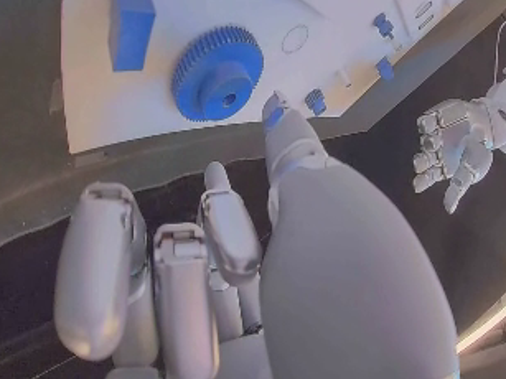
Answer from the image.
- the blue gear seen at (x=218, y=73)_width: 58 millimeters
